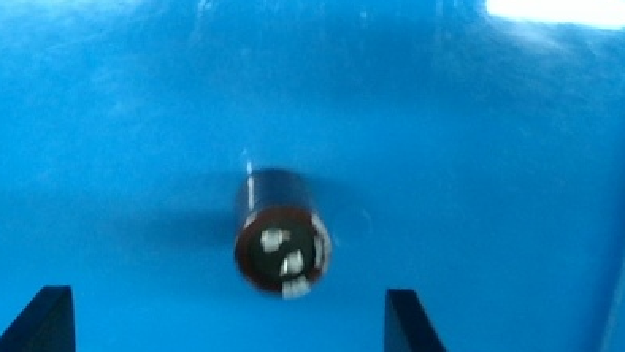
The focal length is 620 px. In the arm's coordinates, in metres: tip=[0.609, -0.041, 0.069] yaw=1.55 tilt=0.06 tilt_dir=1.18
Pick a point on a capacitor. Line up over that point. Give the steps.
Capacitor: pixel (281, 249)
Spot straight below the gripper: (229, 241)
Gap right in the picture: about 0.016 m
Gap up in the picture: about 0.012 m
Picture right, in the arm's axes = (cos(yaw), sin(yaw)) = (cos(1.55), sin(1.55)) = (0.021, 1.000)
Picture up, in the arm's axes = (-sin(yaw), cos(yaw)) = (-1.000, 0.021)
Move = gap right * picture right + gap up * picture up = 0.016 * (0.021, 1.000) + 0.012 * (-1.000, 0.021) = (-0.012, 0.016) m
New position = tip + move = (0.609, -0.041) + (-0.012, 0.016) = (0.597, -0.025) m
Distance to move = sqrt((-0.012)^2 + 0.016^2) = 0.02000 m
Lined up before the move (within 0.02 m)? 0.02000 >= 0.02, so no
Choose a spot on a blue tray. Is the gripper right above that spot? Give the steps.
Blue tray: pixel (76, 5)
Spot straight below the gripper: (229, 241)
Gap right in the picture: about -0.052 m
Gap up in the picture: about 0.090 m
Picture right, in the arm's axes = (cos(yaw), sin(yaw)) = (cos(1.55), sin(1.55)) = (0.021, 1.000)
Picture up, in the arm's axes = (-sin(yaw), cos(yaw)) = (-1.000, 0.021)
Move = gap right * picture right + gap up * picture up = -0.052 * (0.021, 1.000) + 0.090 * (-1.000, 0.021) = (-0.091, -0.050) m
New position = tip + move = (0.609, -0.041) + (-0.091, -0.050) = (0.518, -0.091) m
Distance to move = sqrt((-0.091)^2 + (-0.050)^2) = 0.104 m
Lined up (within 0.02 m)? 0.104 >= 0.02, so no
